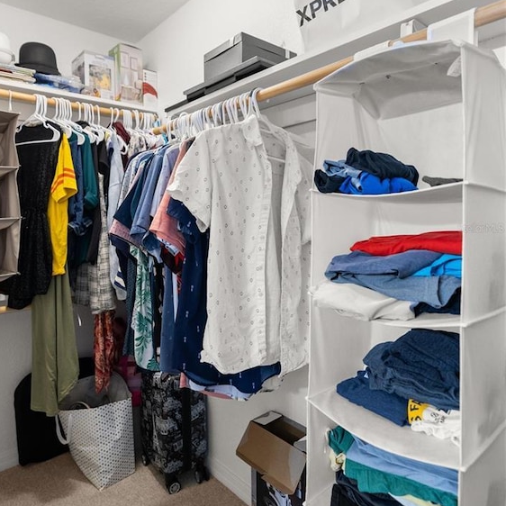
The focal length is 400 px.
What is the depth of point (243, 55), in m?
1.600
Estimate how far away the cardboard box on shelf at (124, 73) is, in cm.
241.0
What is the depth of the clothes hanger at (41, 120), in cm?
175.8
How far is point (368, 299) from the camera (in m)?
0.930
